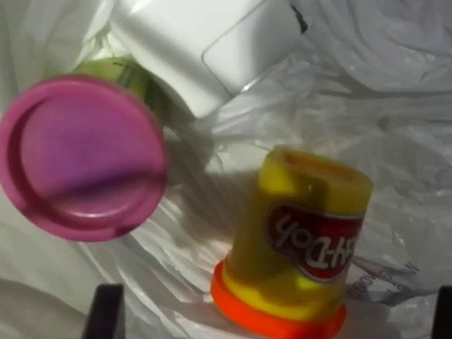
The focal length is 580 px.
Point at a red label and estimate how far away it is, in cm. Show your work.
Pixel: (311, 236)
Edges: (267, 238), (353, 251)
Span in pixels = √((353 − 267)² + (251 − 238)²) = 87 px
Physical span ≈ 2.7 cm
Depth = focal length × physical span / span in pixels = 580 × 2.7 / 87 = 18.0 cm
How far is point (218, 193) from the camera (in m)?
0.22
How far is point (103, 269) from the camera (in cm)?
20.6
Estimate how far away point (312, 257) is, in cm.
17.6
